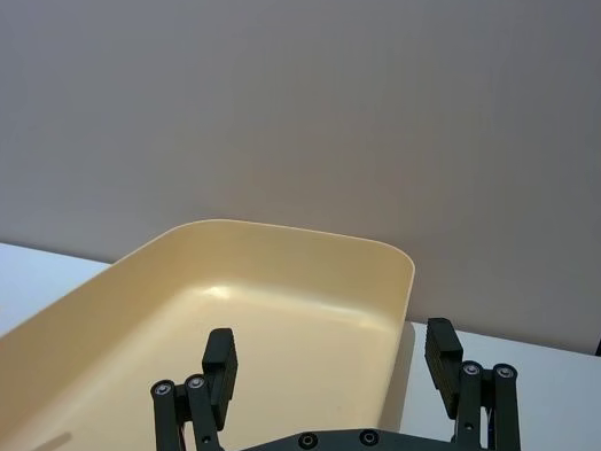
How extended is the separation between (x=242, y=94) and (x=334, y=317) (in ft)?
0.76

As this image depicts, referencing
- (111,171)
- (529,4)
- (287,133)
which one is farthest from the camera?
(111,171)

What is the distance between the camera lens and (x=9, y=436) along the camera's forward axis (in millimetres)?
308

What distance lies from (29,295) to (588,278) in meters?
0.57

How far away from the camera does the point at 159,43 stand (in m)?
0.43

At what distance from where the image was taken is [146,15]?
1.393ft

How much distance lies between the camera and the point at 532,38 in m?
0.32

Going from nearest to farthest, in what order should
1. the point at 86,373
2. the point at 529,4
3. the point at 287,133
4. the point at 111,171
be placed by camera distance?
1. the point at 529,4
2. the point at 86,373
3. the point at 287,133
4. the point at 111,171

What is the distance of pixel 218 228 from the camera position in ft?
1.56

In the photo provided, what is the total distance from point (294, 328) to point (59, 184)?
13.53 inches

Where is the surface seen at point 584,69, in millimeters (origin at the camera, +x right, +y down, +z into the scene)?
(204, -112, 316)

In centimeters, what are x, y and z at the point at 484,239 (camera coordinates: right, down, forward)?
(16.3, 1.2, 39.3)

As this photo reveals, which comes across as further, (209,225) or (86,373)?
(209,225)

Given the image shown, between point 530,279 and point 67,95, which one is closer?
point 530,279

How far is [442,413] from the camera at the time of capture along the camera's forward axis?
339 mm

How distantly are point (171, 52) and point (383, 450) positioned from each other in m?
0.41

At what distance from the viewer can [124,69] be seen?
0.46 metres

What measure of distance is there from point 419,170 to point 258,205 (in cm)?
16.7

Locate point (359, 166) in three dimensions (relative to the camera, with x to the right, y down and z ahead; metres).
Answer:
(0.054, -0.053, 0.410)

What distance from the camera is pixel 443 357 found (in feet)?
0.52

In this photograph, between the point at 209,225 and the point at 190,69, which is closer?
the point at 190,69

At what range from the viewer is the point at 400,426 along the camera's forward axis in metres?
0.33

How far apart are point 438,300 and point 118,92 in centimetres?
38.3
